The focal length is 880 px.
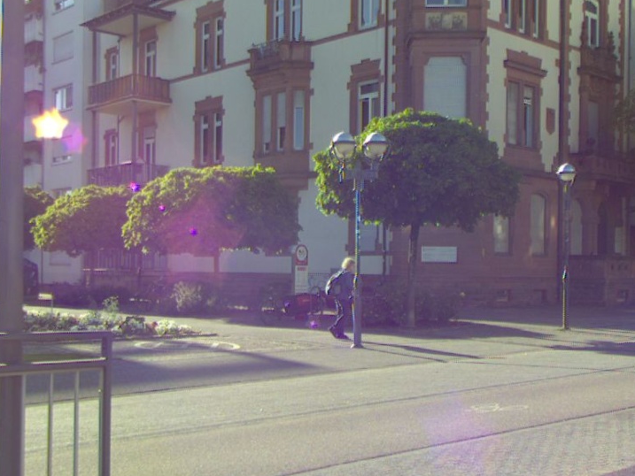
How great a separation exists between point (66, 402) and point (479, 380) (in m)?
4.92

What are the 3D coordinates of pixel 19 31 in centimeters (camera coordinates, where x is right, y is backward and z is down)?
(-132, -383, -88)

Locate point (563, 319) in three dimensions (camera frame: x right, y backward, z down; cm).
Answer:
(638, -2344, 207)

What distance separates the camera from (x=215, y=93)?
38194mm

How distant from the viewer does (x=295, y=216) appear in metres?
28.1

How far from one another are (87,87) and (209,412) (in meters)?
41.1

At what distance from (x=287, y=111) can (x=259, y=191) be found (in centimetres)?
798

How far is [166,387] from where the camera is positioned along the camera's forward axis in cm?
1095

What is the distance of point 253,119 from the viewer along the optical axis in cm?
3629

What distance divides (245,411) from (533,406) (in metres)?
2.69

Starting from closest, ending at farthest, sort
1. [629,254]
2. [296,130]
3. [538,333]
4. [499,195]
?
[538,333] → [499,195] → [629,254] → [296,130]

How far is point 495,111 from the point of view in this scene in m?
31.1

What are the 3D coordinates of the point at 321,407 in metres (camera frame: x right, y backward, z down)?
(0.02, -8.56, 1.60)

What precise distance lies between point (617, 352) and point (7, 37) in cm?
1317

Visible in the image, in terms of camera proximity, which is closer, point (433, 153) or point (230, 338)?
point (230, 338)

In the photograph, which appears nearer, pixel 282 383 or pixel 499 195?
pixel 282 383

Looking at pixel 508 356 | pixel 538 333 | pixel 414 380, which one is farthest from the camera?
pixel 538 333

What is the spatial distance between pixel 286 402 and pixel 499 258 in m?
23.2

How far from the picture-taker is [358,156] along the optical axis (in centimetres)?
2009

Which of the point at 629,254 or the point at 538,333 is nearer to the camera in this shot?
the point at 538,333

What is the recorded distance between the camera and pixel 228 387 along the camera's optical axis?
34.6 ft

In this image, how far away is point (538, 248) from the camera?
33.4 meters

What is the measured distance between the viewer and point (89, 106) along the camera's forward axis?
41692mm
